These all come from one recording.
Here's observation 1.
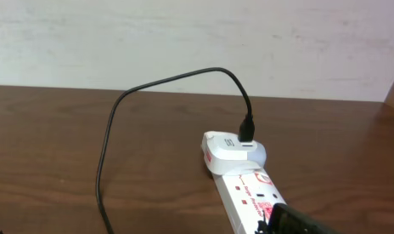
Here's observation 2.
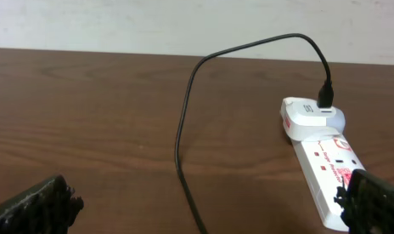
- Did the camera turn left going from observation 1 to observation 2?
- yes
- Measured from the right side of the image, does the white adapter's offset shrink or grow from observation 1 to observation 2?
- shrink
